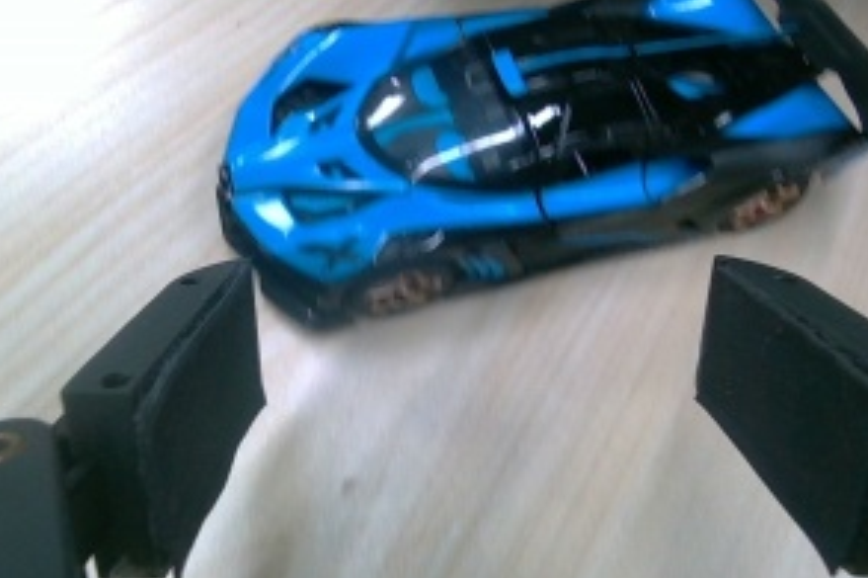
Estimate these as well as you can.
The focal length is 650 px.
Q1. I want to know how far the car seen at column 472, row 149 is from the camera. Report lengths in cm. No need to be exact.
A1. 13cm

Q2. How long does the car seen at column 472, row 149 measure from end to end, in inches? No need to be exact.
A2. 6in

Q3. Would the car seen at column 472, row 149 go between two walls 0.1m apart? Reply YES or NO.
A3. YES

